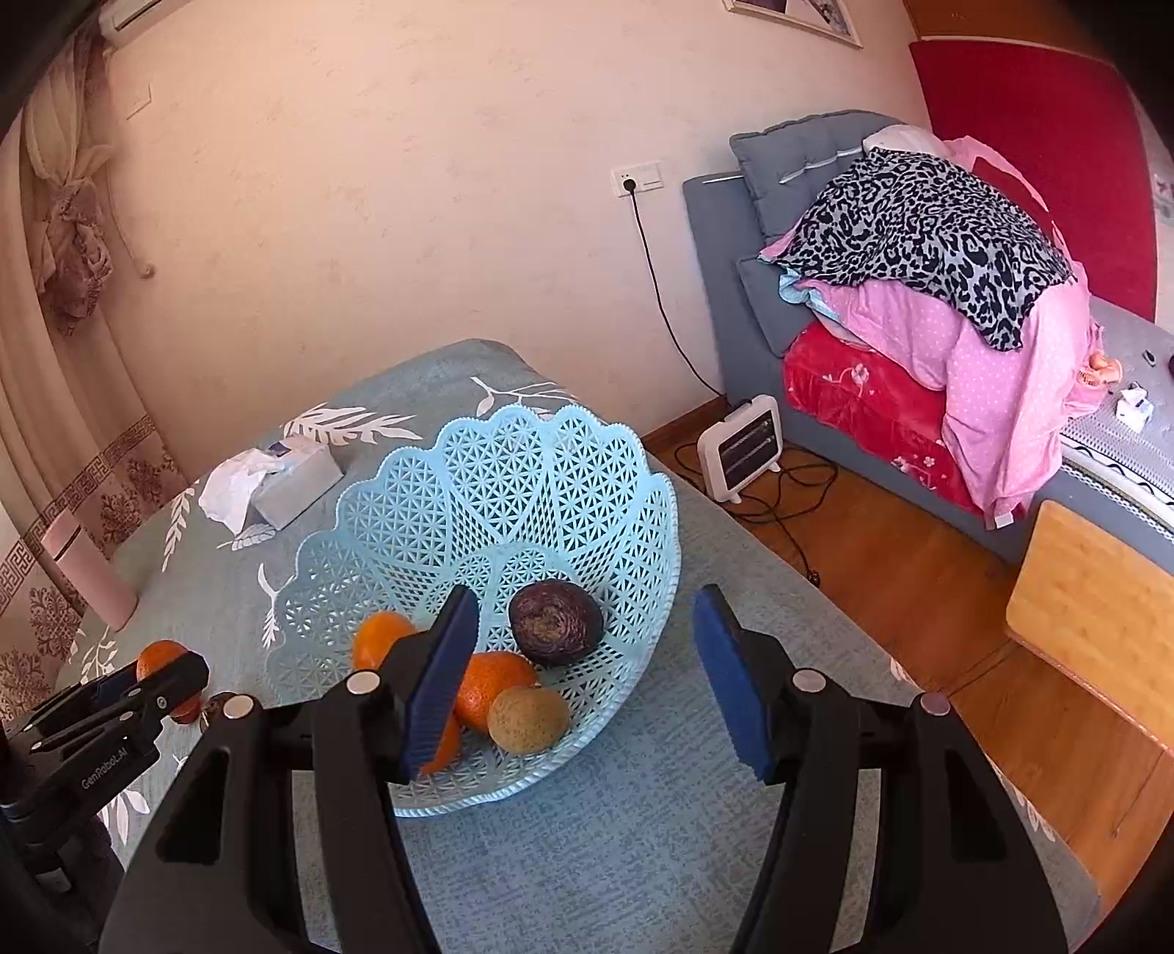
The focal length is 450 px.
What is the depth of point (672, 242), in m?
1.278
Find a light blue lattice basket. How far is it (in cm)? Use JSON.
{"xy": [515, 498], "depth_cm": 26.4}
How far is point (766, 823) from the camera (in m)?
0.108
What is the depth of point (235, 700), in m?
0.059
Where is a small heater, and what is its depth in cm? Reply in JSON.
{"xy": [743, 445], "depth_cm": 125.7}
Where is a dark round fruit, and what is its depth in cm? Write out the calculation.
Location: (556, 621)
Endpoints: (546, 580), (567, 664)
Span in the image = √((567 − 546)² + (664 − 580)²) = 87 px
True span ≈ 3.7 cm
Depth = focal length × true span / span in the image = 450 × 3.7 / 87 = 19.1 cm
